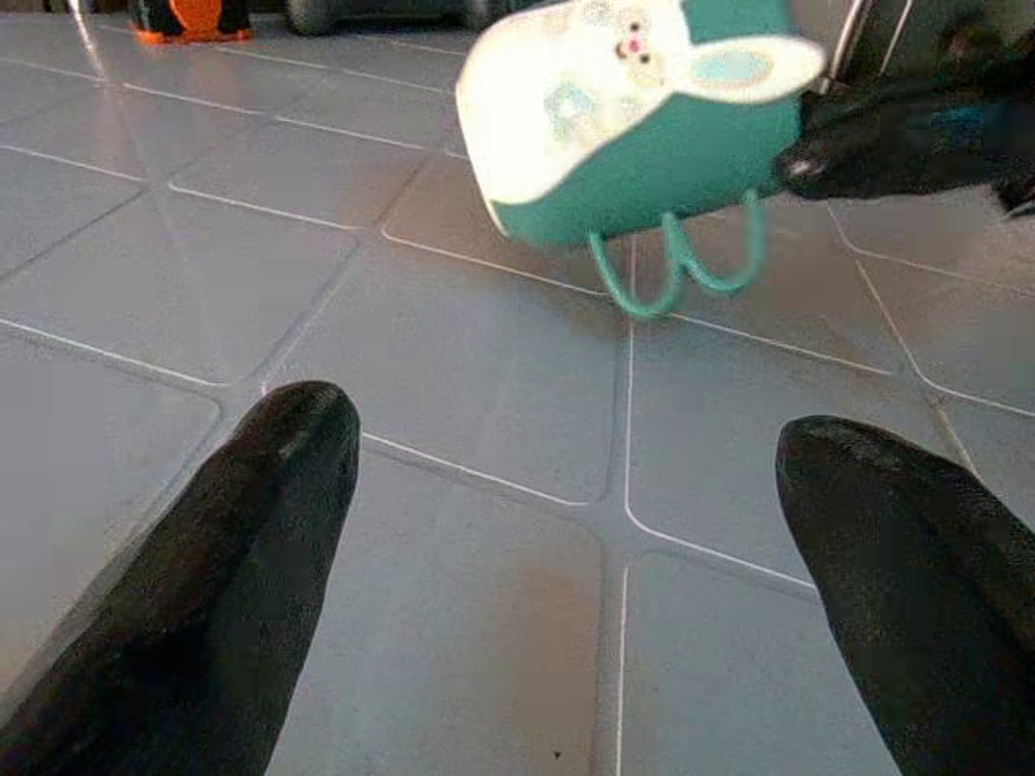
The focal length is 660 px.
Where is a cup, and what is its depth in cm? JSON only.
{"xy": [646, 130], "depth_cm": 18.3}
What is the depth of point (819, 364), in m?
0.23
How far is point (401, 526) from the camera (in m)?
0.16
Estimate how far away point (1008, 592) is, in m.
0.06
